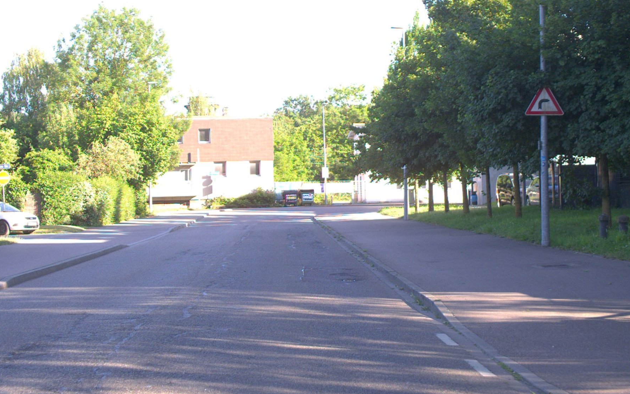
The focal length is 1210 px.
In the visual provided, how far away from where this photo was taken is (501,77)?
2692cm

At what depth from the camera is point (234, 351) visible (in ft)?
35.0

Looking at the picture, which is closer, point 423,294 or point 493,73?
point 423,294

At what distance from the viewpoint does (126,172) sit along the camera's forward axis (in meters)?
59.3

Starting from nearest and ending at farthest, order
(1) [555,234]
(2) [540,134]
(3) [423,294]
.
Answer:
(3) [423,294]
(1) [555,234]
(2) [540,134]

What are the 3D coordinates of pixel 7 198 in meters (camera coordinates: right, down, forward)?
(-12.85, 0.04, 50.39)

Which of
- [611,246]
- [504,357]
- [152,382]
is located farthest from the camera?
[611,246]

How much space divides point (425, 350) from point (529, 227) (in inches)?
833

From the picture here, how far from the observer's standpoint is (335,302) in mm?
15247

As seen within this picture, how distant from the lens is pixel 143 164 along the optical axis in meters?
63.0

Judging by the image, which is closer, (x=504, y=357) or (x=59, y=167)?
(x=504, y=357)

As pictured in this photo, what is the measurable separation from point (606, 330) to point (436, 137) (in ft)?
118

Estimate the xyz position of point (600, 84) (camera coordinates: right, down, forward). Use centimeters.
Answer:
(607, -237, 2571)

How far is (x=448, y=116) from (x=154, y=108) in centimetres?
3652

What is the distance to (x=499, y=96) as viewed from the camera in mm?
26879

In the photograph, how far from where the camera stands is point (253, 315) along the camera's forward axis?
13.6m

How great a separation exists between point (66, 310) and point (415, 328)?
444 centimetres

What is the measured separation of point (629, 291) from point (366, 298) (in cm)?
333

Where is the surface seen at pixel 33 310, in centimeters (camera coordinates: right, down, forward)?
(-342, 137, 1467)

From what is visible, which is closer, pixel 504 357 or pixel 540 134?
pixel 504 357

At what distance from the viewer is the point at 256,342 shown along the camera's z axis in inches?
446

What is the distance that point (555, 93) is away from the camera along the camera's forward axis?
2649cm

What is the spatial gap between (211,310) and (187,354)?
3.56 meters
